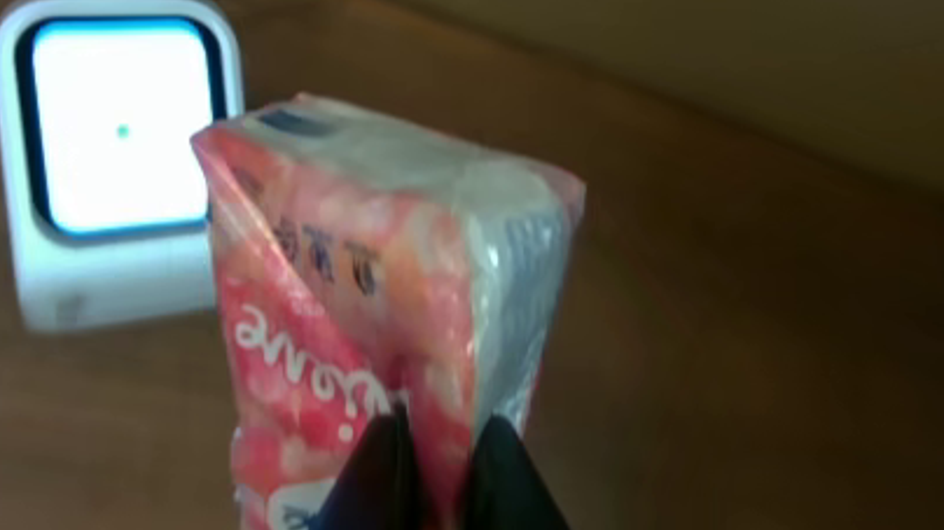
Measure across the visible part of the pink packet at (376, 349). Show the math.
Actual size: about 4.5 cm
Edges: (217, 307), (531, 391)
Size in pixels = sqrt((531 - 217)^2 + (391 - 307)^2) = 325 px
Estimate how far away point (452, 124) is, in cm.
43.1
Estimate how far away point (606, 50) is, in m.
0.459
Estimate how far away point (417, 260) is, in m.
0.080
